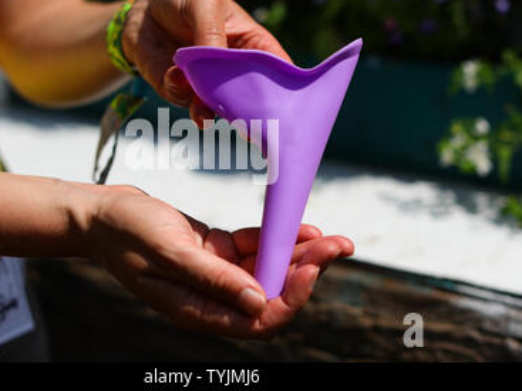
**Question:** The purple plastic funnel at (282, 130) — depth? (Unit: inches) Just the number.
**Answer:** 24.2

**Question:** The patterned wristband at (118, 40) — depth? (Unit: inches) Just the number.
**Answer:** 28.7

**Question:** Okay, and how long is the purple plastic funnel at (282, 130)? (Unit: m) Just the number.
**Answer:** 0.141

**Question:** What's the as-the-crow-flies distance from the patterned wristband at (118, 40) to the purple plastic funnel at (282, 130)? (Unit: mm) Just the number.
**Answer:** 168

